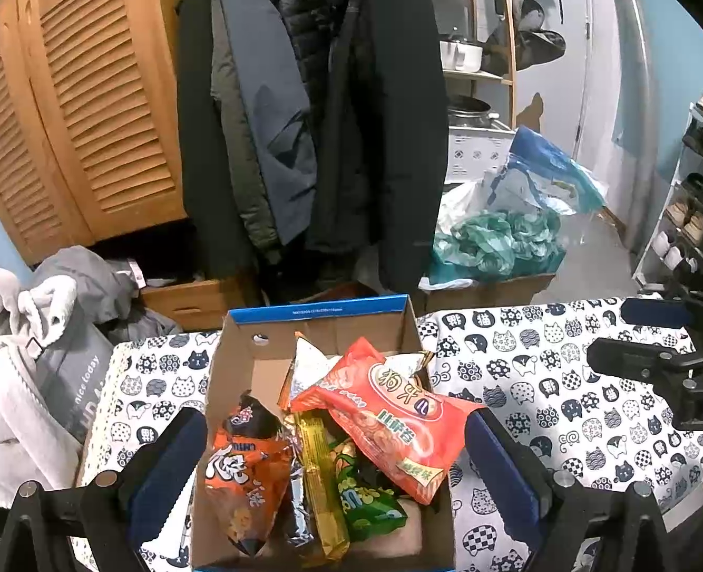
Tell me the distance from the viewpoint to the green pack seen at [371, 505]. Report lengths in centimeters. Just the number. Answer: 23.7
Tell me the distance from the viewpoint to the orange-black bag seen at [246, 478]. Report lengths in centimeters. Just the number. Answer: 23.2
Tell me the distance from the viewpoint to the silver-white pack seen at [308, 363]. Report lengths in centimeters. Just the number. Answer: 31.4
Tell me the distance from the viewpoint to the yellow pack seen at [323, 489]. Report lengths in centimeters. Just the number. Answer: 26.5
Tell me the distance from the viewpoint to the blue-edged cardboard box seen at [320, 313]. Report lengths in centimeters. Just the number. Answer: 39.1
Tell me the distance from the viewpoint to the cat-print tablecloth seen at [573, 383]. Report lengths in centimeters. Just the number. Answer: 39.9
